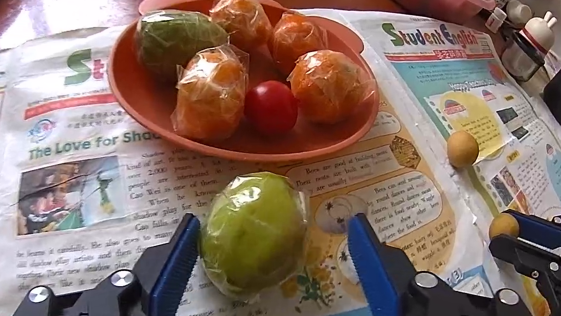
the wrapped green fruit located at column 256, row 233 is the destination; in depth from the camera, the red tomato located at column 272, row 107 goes closer
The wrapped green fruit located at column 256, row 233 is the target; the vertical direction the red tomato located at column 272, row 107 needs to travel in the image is down.
